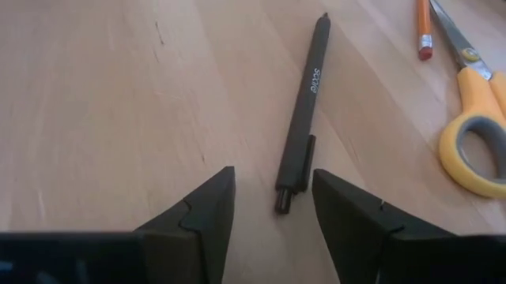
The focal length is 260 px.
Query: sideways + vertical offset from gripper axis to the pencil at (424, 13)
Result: 10.3 cm right and 7.7 cm up
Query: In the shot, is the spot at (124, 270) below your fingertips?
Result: yes
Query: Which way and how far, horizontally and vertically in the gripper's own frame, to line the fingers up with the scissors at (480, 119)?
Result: 10.0 cm right and 2.2 cm up
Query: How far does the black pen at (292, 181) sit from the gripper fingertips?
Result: 1.3 cm
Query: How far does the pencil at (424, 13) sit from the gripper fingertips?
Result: 15.9 cm
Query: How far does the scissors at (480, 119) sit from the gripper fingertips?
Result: 10.5 cm
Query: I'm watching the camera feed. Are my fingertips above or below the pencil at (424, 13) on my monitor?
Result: below
